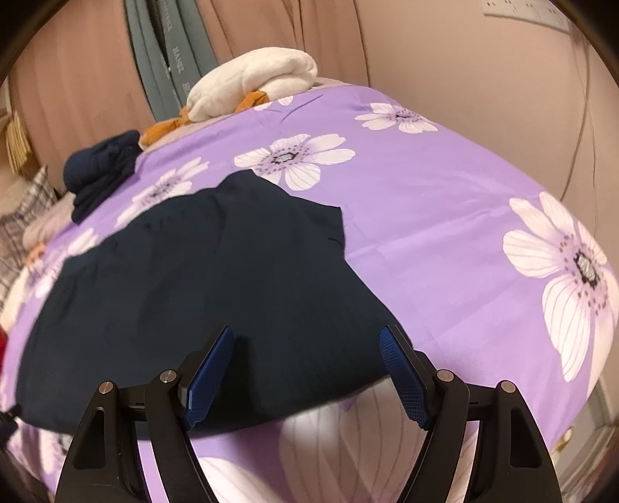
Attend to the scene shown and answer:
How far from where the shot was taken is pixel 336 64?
39.71 inches

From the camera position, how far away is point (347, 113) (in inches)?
20.47

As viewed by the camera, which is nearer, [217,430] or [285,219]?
[217,430]

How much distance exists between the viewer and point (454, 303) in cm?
14.7

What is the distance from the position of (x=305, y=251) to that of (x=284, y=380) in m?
0.09

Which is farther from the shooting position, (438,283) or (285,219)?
(285,219)

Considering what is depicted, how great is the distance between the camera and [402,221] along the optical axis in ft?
0.70

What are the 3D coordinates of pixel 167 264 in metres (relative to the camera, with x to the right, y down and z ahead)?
(-0.133, -0.002, 0.198)

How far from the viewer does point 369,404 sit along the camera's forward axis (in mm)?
118

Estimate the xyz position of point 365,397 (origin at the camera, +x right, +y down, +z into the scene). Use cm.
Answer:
(3.3, 7.6, 12.1)

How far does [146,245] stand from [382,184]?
0.947 ft

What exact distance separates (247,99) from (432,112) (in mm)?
755

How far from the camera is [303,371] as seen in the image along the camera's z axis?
0.374 ft

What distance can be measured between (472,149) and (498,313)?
323 millimetres

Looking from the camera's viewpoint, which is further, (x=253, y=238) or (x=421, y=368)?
(x=253, y=238)

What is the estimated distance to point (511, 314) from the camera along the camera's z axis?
0.411 feet

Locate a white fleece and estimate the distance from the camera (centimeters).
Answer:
[252,81], 55.8 centimeters

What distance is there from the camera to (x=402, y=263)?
0.18m
